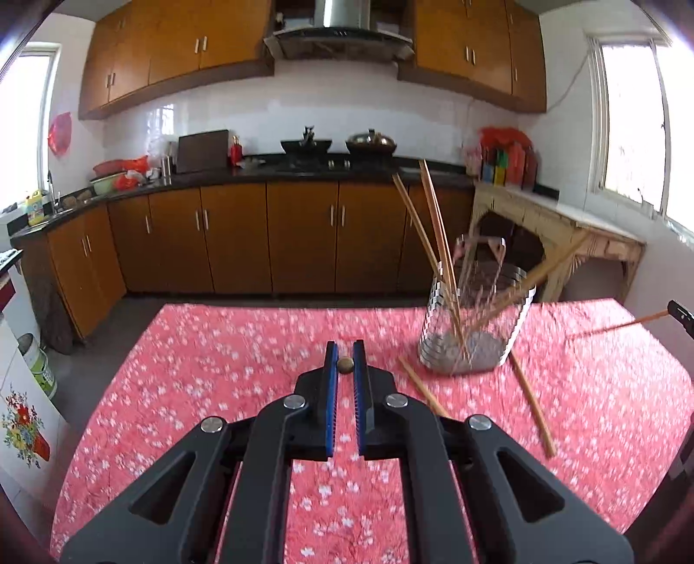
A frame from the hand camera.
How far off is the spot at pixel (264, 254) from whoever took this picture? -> 141.6 centimetres.
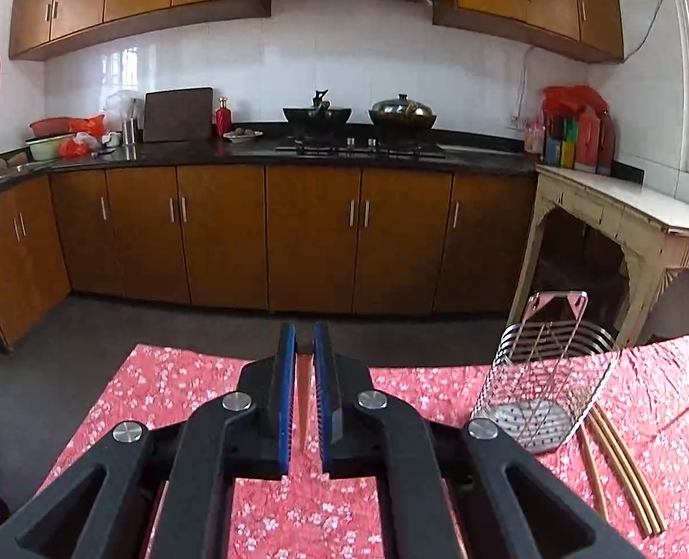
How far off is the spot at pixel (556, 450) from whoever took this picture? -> 32.3 centimetres.
